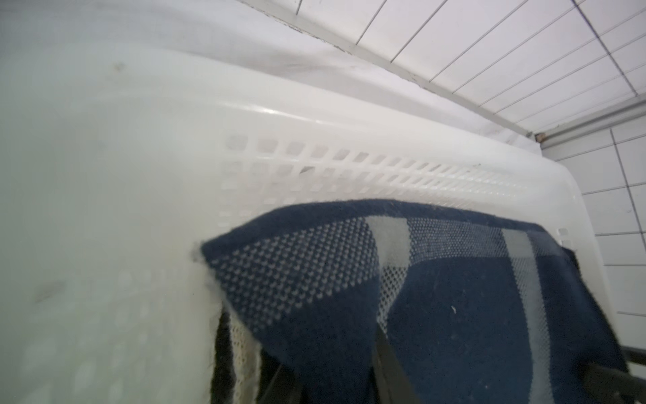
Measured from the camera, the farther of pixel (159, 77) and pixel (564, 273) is pixel (564, 273).
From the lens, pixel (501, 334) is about five inches away.
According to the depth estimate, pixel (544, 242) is seven inches from the camera.
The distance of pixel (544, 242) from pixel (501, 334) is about four inches.
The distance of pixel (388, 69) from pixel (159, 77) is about eleven inches.
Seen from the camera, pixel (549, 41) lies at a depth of twelve inches.
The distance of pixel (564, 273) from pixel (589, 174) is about eighteen inches.
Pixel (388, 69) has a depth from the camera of eleven inches.
